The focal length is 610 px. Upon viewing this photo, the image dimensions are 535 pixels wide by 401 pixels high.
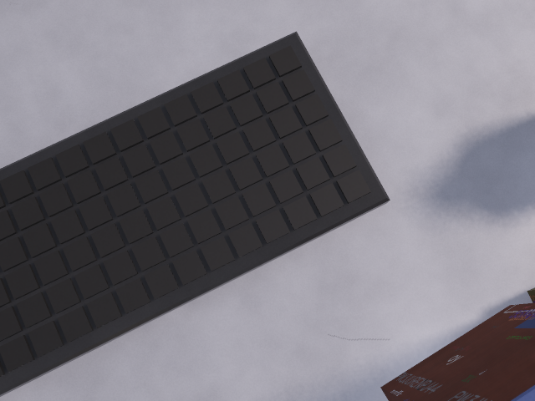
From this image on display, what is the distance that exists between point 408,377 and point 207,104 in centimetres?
20.8

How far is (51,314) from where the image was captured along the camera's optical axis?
0.367 m

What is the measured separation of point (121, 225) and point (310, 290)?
0.125 meters

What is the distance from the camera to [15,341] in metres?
0.362

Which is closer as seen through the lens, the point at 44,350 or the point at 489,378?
the point at 489,378

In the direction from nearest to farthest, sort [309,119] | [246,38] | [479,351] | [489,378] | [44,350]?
[489,378] → [479,351] → [44,350] → [309,119] → [246,38]

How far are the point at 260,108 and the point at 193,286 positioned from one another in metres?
0.123

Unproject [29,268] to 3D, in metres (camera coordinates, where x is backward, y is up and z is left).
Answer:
(-0.371, -0.042, 0.145)

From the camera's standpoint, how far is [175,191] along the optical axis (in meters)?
0.384

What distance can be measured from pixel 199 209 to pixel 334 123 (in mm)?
103

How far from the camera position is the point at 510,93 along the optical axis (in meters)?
0.412

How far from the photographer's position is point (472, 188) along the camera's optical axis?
39.8 cm

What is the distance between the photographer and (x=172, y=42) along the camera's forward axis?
0.420 meters

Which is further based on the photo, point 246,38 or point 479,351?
point 246,38

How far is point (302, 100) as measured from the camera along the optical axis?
0.396 meters

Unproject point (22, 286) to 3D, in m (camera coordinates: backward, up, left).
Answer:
(-0.369, -0.052, 0.149)

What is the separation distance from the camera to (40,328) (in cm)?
36.3
